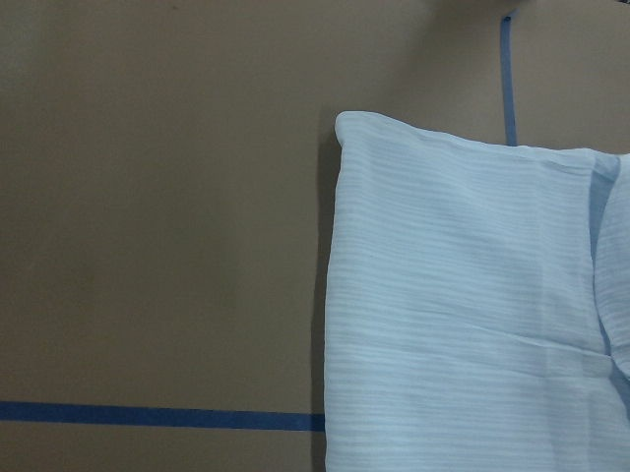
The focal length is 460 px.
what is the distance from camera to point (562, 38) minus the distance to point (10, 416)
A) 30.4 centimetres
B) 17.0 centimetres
B
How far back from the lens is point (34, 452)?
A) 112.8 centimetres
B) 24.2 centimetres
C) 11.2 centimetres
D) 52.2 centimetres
B
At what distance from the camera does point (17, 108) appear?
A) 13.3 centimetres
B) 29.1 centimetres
B
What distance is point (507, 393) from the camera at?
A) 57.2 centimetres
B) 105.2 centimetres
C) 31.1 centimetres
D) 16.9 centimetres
C
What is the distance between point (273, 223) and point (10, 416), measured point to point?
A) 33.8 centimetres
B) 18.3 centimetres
B
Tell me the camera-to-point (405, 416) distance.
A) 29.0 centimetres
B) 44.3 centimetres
A
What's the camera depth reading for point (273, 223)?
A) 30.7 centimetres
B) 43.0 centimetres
A
